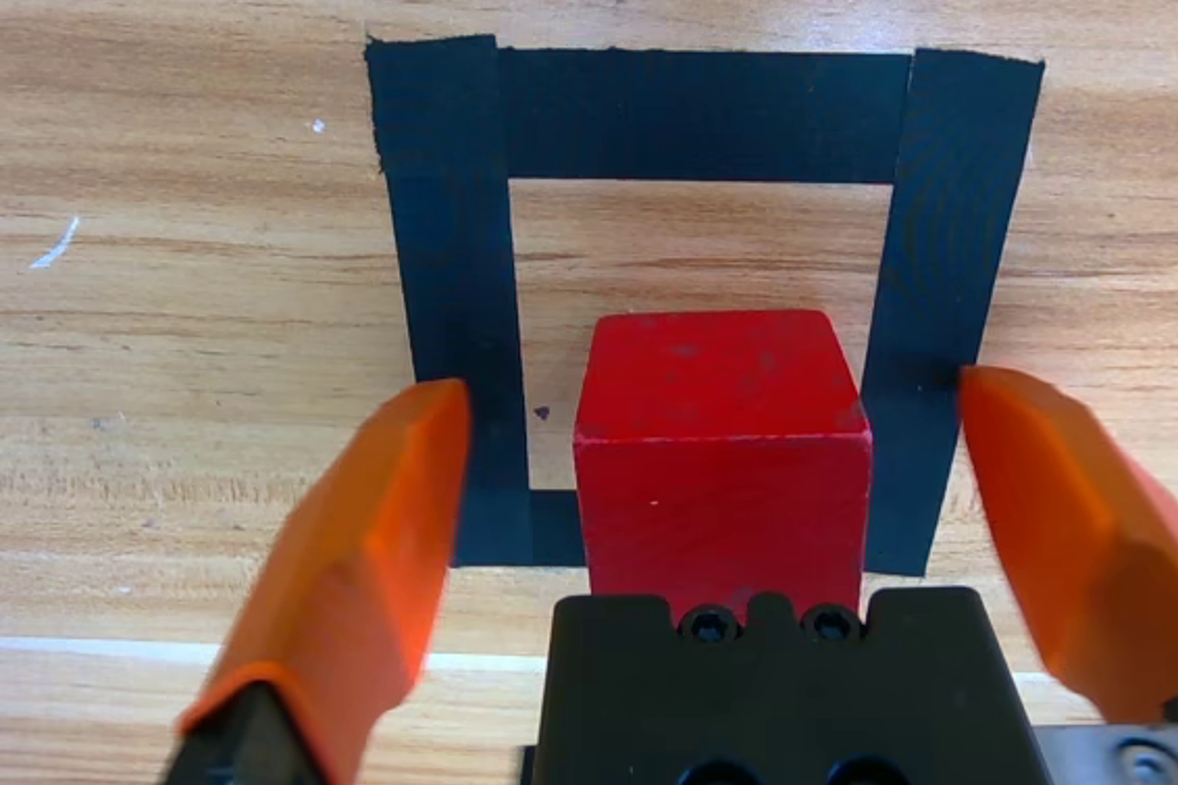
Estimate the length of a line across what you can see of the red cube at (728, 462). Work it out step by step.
Actual span ≈ 3.8 cm
Opposite edges: (575, 468), (868, 458)
Span in pixels = sqrt((868 - 575)^2 + (468 - 458)^2) = 293 px
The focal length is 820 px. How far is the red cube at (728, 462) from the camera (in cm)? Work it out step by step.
Distance = focal length * actual span / span in pixels = 820 * 3.8 / 293 = 10.6 cm
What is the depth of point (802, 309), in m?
0.142
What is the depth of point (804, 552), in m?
0.113
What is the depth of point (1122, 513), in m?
0.095
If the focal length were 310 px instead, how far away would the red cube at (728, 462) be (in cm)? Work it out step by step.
Distance = focal length * actual span / span in pixels = 310 * 3.8 / 293 = 4.0 cm
